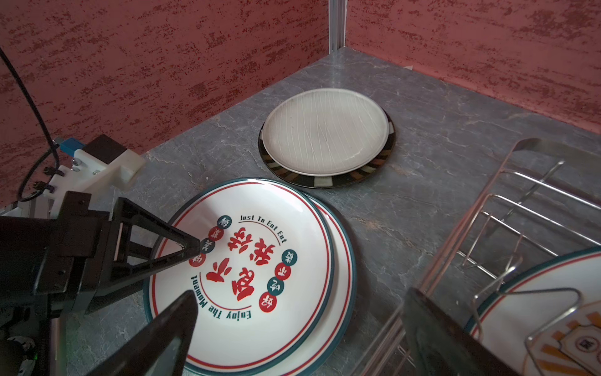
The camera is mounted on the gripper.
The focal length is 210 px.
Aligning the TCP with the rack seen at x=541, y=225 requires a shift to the right.
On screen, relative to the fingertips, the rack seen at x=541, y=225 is higher.
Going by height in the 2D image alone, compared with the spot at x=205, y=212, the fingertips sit lower.
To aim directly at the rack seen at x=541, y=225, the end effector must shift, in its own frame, down.
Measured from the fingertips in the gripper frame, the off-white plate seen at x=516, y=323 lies 18.0 cm to the right, 8.4 cm down and 4.1 cm forward.
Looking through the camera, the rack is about 24.6 cm away.
